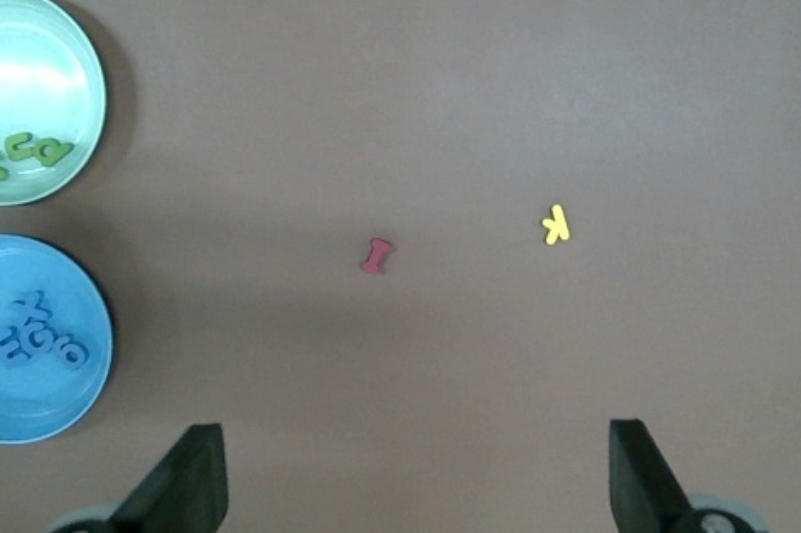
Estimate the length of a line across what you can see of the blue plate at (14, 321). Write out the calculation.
Real size ≈ 19.6 cm
Opposite edges: (16, 236), (16, 442)
Size in the image = 442 − 236 = 206 px
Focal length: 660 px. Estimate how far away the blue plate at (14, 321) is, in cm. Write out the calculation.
Depth = focal length × real size ÷ size in the image = 660 × 19.6 ÷ 206 = 62.8 cm
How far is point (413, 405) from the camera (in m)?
0.62
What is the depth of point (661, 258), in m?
0.61
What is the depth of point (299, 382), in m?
0.62
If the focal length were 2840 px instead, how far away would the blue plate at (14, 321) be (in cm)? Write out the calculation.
Depth = focal length × real size ÷ size in the image = 2840 × 19.6 ÷ 206 = 270.2 cm
